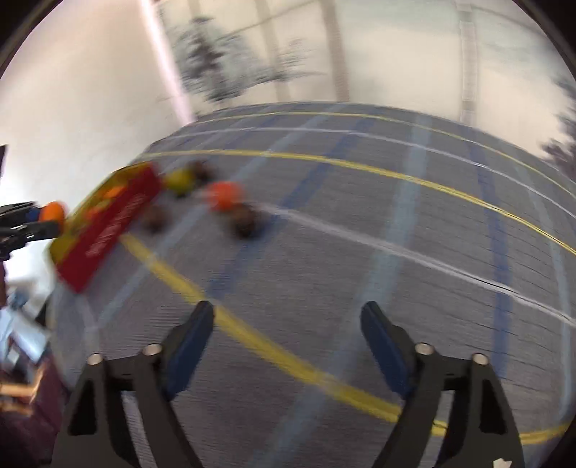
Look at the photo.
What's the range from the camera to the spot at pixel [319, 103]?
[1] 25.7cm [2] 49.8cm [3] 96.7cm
2
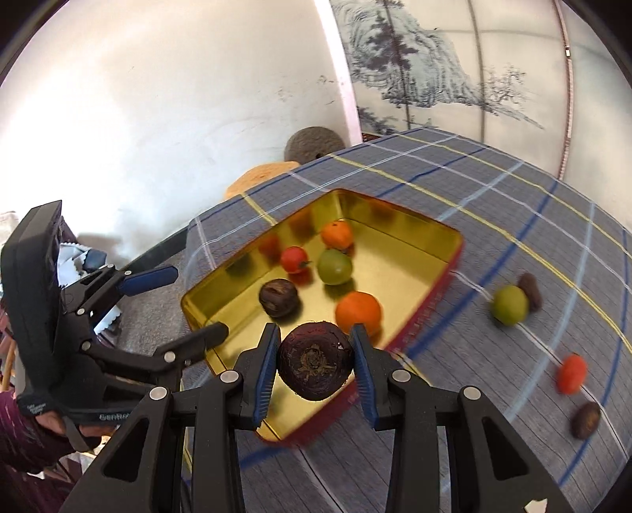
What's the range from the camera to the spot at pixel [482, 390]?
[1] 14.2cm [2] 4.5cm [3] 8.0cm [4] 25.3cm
1
